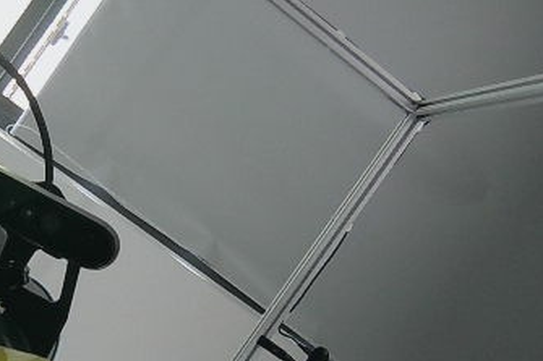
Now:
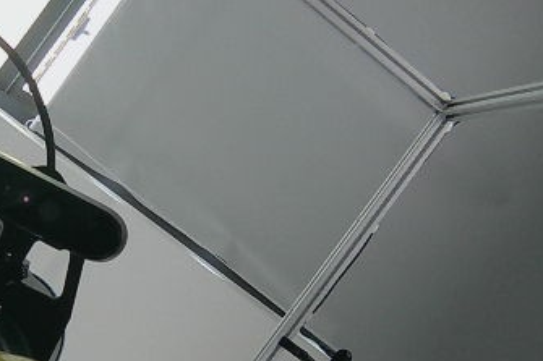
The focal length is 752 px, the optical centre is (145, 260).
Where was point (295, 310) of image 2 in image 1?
[273, 308]
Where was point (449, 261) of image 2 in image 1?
[428, 257]
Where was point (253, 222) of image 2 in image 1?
[234, 223]
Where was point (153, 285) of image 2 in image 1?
[136, 287]
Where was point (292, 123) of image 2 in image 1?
[270, 124]
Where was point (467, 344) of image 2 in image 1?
[447, 338]
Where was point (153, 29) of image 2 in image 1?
[131, 33]
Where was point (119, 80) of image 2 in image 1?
[98, 84]
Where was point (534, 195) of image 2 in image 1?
[509, 190]
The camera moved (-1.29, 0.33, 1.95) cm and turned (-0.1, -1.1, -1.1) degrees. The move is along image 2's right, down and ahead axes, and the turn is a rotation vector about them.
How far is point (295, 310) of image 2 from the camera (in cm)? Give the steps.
Same point in image 1: (273, 308)
Lens distortion: small
With the camera's turn undone = (273, 308) rotated by (0.1, 1.1, 1.1) degrees = (287, 309)
Disparity in x = 287 − 295 = -8 px, too small to triangulate
Depth by eye ≈ 136.7 cm
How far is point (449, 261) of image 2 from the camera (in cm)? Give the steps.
Same point in image 1: (428, 257)
Lens distortion: small
With the camera's turn undone = (428, 257) rotated by (0.1, 1.1, 1.1) degrees = (445, 261)
Disparity in x = 445 − 449 = -4 px, too small to triangulate
Depth by eye ≈ 271.2 cm
